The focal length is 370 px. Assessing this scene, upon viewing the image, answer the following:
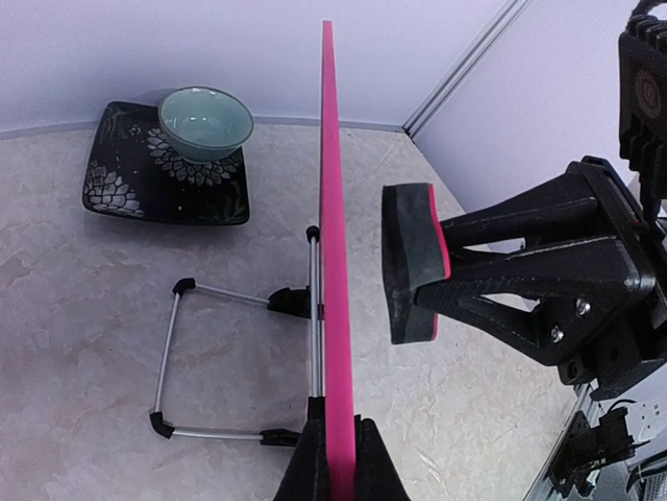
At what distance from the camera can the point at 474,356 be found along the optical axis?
50.9 cm

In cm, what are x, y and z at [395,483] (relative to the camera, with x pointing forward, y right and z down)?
(6.2, 1.2, 4.6)

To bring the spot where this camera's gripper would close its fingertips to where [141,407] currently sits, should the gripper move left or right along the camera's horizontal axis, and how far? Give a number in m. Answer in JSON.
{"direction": "left", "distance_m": 0.166}

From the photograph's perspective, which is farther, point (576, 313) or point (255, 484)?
point (255, 484)

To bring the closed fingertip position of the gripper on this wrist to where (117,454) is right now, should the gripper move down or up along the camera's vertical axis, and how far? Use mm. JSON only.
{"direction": "down", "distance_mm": 115}

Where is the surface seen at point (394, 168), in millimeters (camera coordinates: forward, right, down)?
(693, 115, -159)

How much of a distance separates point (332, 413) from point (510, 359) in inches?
22.63

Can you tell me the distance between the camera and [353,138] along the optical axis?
0.682 m

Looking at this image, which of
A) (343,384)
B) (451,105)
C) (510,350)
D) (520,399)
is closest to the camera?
(343,384)

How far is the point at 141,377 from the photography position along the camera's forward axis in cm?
28.1

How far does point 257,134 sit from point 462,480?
0.567 m

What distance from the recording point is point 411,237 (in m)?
0.114

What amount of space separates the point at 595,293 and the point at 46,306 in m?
0.389

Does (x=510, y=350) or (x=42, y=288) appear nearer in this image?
(x=42, y=288)

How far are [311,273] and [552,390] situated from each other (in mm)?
505

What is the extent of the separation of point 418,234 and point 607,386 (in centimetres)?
10.5

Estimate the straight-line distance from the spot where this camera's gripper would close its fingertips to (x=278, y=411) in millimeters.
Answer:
261

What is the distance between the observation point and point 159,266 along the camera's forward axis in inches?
13.76

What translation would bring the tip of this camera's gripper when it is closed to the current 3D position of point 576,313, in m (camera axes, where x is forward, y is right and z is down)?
(0.023, 0.090, -0.027)

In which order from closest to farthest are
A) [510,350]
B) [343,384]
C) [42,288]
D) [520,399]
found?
[343,384] → [42,288] → [520,399] → [510,350]

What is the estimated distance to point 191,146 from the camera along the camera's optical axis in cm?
37.0

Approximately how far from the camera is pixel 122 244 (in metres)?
0.339

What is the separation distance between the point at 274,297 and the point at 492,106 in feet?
2.115

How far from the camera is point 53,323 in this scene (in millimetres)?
259

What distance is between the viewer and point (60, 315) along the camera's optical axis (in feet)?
0.876

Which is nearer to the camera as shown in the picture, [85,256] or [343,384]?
[343,384]

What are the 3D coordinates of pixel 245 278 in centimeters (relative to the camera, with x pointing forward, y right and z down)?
(39.6, -9.8, 2.9)
